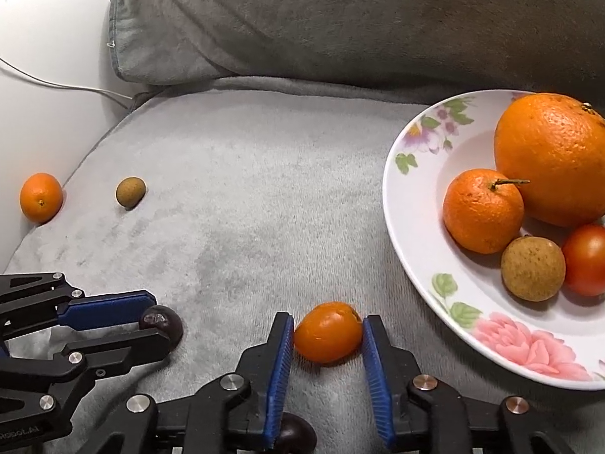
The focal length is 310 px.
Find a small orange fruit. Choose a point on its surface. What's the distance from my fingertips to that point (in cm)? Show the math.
Where the fingertips would meet: at (326, 330), depth ≈ 12.9 cm
Small orange fruit: at (328, 332), depth ≈ 11.4 cm
Ahead = object depth − fingertip depth = 11.4 − 12.9 = -1.5 cm
Right of the fingertips ≈ 0.1 cm
Down from the fingertips ≈ -0.3 cm
Distance = √(ahead² + right² + down²) = √((-1.5)² + 0.1² + (-0.3)²) = 1.5 cm
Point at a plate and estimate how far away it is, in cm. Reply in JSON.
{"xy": [514, 355], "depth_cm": 8.2}
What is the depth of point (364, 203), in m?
0.171
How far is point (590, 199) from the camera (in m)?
0.095
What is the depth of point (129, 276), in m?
0.182
